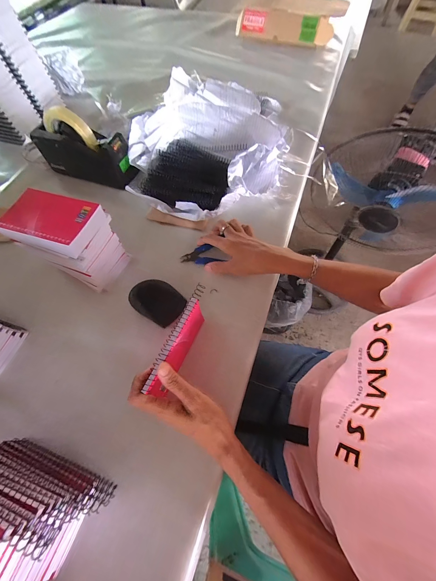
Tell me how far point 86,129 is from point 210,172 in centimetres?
25.3

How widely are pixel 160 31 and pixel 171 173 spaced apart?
83.1 cm

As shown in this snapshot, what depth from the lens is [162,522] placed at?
0.977 feet

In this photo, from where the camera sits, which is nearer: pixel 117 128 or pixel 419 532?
pixel 419 532

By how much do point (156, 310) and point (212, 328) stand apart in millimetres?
94

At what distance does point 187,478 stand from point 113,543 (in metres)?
0.10

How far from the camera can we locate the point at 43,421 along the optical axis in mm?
348

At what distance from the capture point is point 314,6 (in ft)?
2.62

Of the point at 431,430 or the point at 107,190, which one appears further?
the point at 107,190

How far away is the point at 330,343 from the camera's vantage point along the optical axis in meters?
1.15

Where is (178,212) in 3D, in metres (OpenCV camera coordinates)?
(-0.078, -0.154, 0.488)

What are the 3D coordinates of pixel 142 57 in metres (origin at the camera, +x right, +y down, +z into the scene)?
(-0.256, -0.786, 0.833)

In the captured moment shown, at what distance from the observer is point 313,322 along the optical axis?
1203 millimetres

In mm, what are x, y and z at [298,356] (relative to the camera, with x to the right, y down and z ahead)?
(171, 142, 529)

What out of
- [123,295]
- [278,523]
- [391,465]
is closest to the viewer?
[391,465]

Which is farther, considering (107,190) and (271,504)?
(107,190)

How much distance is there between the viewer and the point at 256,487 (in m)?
0.27

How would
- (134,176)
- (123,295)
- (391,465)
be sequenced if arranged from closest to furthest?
(391,465) < (123,295) < (134,176)

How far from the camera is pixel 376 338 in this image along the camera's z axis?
0.26m

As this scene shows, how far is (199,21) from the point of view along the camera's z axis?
35.42 inches

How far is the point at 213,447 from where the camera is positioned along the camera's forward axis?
0.28 metres

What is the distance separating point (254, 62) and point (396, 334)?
89.9 centimetres

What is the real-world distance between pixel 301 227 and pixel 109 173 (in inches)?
44.12
